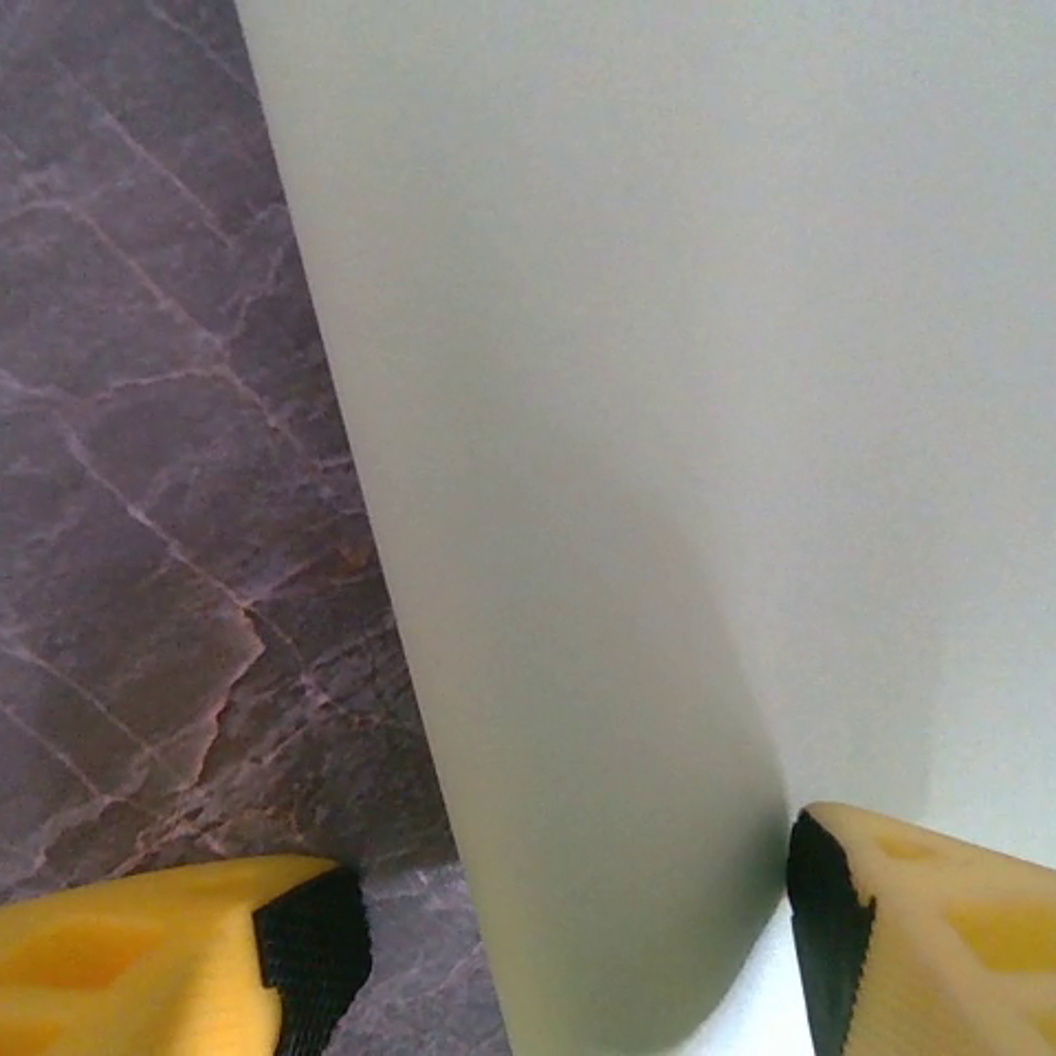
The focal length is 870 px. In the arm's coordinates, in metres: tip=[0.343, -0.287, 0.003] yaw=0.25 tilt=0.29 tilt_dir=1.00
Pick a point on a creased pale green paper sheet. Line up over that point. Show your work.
Creased pale green paper sheet: pixel (757, 328)
Spot straight below the gripper: (550, 850)
Error right in the picture ~ 0.020 m
Error up in the picture ~ 0.055 m
Picture right, in the arm's axes = (cos(yaw), sin(yaw)) = (cos(0.25), sin(0.25)) = (0.969, 0.247)
Picture up, in the arm's axes = (-sin(yaw), cos(yaw)) = (-0.247, 0.969)
Move = error right * picture right + error up * picture up = 0.020 * (0.969, 0.247) + 0.055 * (-0.247, 0.969) = (0.006, 0.058) m
Target = tip + move = (0.343, -0.287) + (0.006, 0.058) = (0.349, -0.229) m
Distance to move = sqrt(0.006**2 + 0.058**2) = 0.058 m
Lined up already (within 0.02 m)? 0.058 >= 0.02, so no
